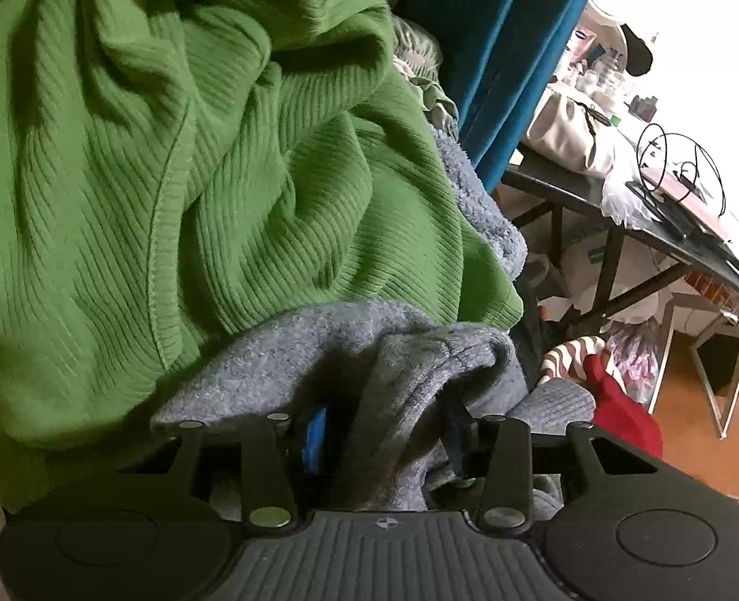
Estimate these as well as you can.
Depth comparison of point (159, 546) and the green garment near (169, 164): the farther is the green garment near (169, 164).
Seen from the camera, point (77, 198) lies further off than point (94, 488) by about 2.5 centimeters.
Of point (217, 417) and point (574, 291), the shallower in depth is point (217, 417).
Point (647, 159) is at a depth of 74.8 centimeters.
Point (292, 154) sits 14.1 centimeters from the camera.
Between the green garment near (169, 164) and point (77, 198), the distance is 2.8 centimeters.
